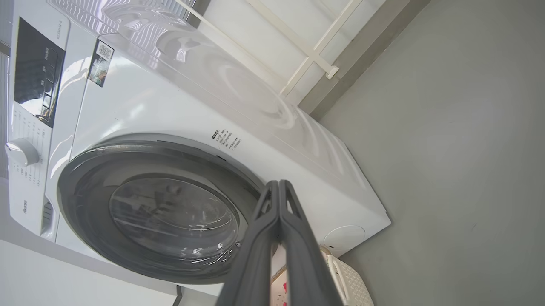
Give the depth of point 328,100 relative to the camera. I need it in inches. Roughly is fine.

Around 47 in.

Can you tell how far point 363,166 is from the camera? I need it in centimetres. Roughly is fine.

Around 79 cm.

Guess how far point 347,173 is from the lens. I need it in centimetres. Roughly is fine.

Around 56 cm.

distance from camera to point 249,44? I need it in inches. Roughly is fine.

Around 47 in.

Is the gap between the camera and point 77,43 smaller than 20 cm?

Nope.

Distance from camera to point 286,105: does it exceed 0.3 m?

Yep.

